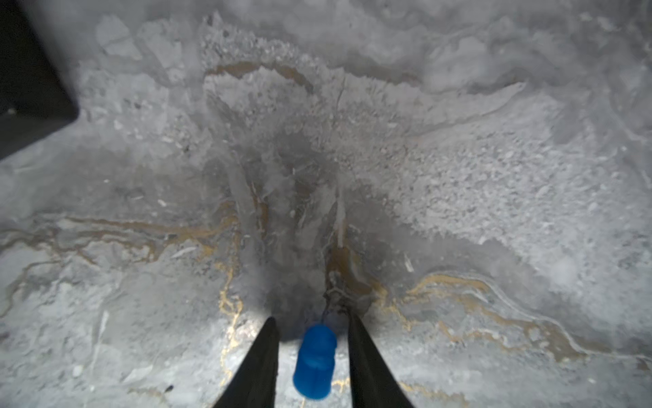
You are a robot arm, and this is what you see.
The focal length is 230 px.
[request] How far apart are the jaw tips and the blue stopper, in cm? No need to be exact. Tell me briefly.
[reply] The straight-line distance between the gripper tips and the blue stopper is 1 centimetre.
